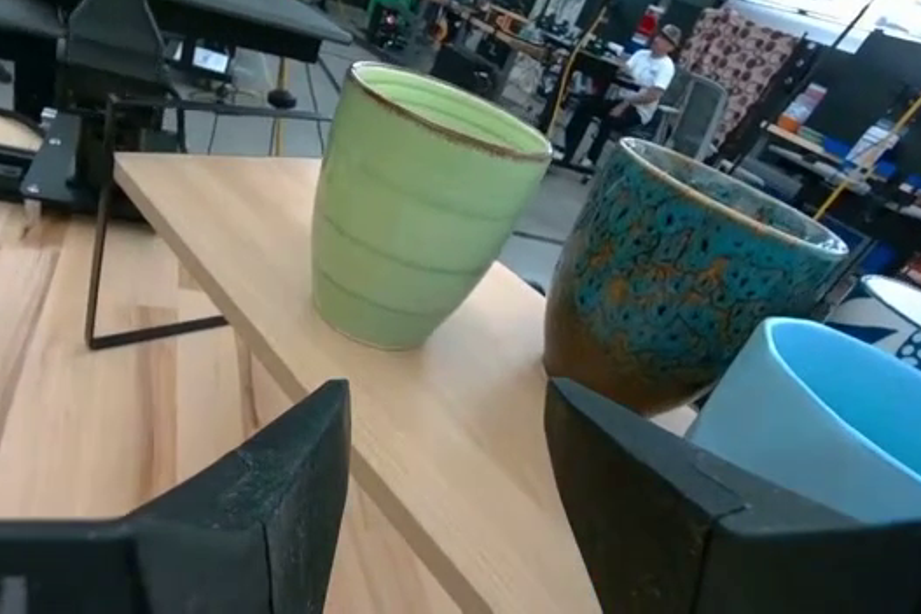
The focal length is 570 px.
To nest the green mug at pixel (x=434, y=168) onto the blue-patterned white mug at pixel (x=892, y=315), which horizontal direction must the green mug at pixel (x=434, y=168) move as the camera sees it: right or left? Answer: right
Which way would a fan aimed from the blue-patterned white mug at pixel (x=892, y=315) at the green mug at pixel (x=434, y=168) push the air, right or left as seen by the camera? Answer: left
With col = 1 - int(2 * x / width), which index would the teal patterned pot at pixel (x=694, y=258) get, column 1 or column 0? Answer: column 0
